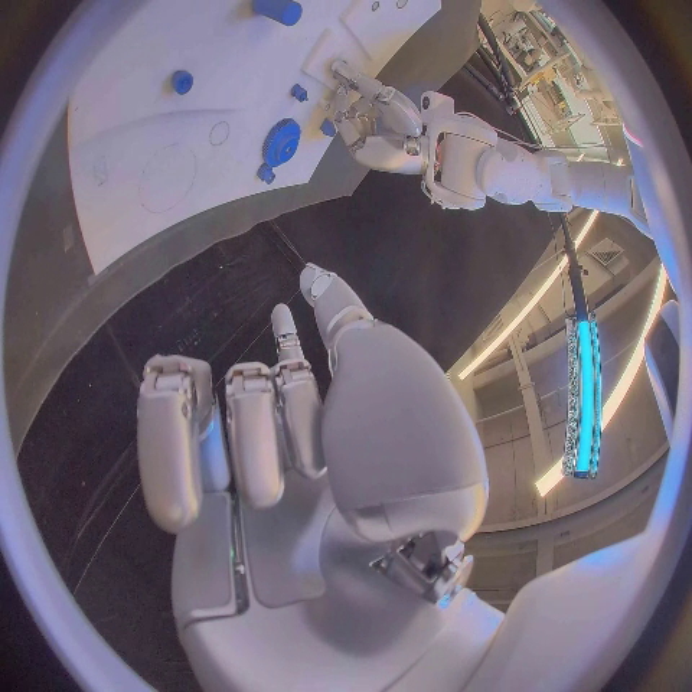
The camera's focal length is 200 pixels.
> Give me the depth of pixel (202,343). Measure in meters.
0.635
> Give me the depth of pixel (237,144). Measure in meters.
0.161
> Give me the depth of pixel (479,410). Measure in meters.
2.395
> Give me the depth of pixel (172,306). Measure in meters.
0.560
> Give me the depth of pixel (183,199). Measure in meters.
0.154
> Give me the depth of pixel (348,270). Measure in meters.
1.043
